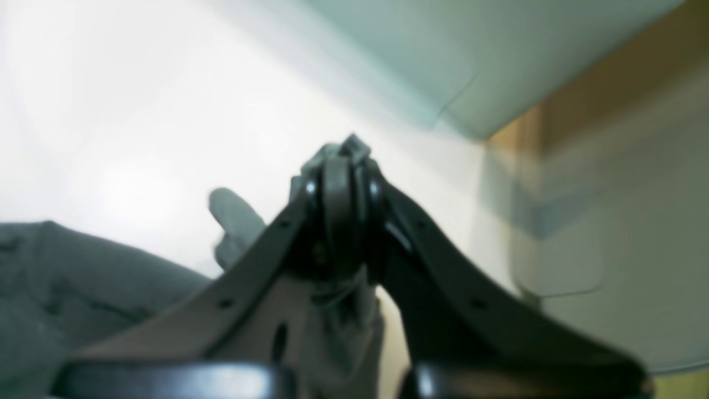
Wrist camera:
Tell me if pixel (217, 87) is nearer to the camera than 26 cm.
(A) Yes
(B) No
(B) No
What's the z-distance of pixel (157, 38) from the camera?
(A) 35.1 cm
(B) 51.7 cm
(A) 35.1 cm
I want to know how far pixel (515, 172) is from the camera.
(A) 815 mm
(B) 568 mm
(B) 568 mm
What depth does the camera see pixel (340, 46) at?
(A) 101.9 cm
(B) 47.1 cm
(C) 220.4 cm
(B) 47.1 cm
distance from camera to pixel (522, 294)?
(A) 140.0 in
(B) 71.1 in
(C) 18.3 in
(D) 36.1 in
(C) 18.3 in
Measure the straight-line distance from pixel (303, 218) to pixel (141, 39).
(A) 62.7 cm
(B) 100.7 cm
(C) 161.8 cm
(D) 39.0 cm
(D) 39.0 cm
